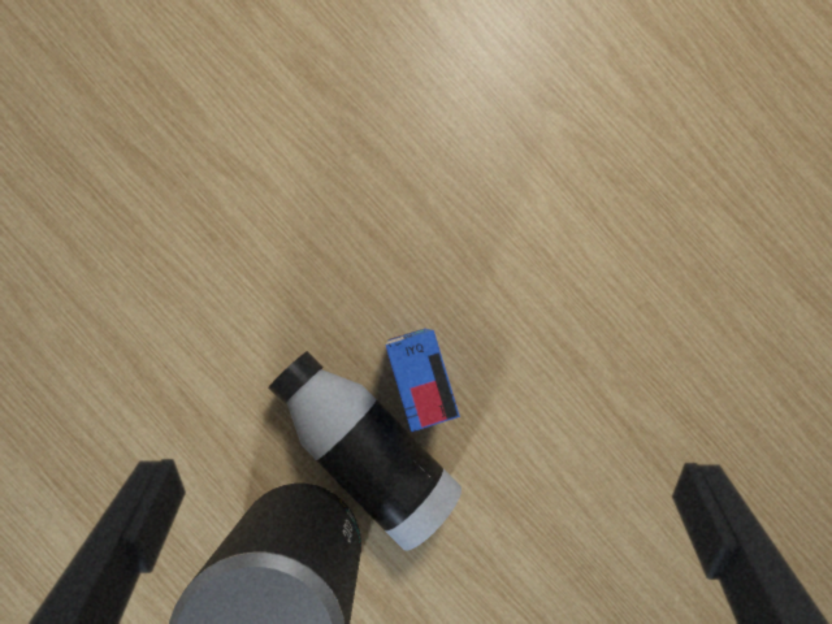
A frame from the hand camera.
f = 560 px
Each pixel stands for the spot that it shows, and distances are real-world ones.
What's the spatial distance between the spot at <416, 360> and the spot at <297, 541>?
9.7 centimetres
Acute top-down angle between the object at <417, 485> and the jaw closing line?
46°
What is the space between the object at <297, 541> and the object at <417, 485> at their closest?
1.1 centimetres
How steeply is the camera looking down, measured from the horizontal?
88°
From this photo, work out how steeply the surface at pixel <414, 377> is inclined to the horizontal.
0°
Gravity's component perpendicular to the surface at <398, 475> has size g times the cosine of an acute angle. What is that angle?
18°
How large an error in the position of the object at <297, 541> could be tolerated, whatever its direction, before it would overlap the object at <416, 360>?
6.8 centimetres
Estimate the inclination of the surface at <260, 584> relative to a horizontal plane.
0°
